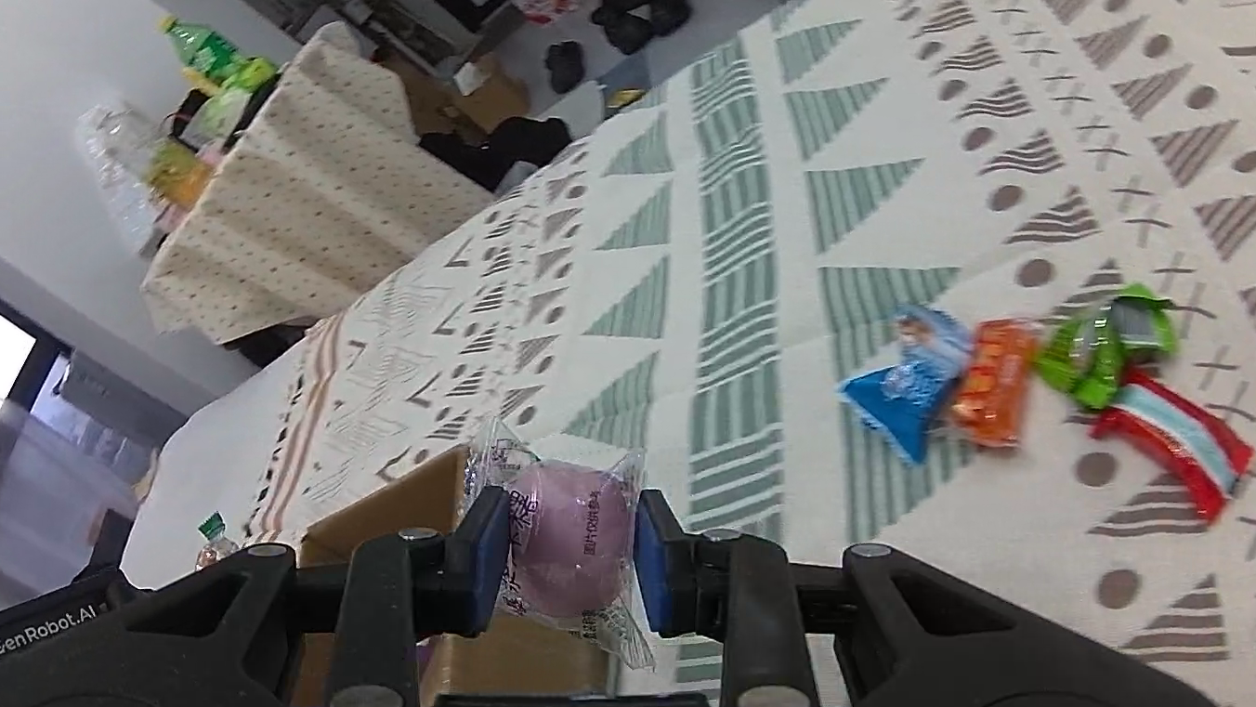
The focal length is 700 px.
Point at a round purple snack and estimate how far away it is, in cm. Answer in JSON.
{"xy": [576, 548], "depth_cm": 12.7}
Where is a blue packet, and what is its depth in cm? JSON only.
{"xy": [901, 398], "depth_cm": 25.1}
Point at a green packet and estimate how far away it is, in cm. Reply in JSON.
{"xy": [1087, 356], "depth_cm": 19.7}
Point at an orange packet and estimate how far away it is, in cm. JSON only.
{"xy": [994, 385], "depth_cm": 22.4}
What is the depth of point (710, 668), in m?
0.265
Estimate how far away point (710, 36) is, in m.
1.573
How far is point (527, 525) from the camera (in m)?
0.130
